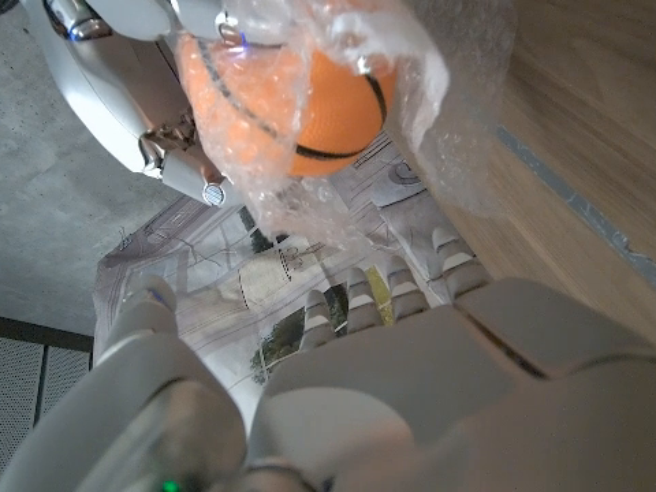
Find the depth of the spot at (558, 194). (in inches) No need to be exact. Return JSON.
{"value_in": 10}

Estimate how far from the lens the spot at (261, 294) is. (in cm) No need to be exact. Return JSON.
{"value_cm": 63}

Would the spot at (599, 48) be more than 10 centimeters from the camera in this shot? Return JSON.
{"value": true}

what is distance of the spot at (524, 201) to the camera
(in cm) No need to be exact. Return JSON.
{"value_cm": 31}

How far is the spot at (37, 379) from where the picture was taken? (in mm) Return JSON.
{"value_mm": 1167}

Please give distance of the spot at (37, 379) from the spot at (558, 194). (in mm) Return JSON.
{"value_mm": 1709}

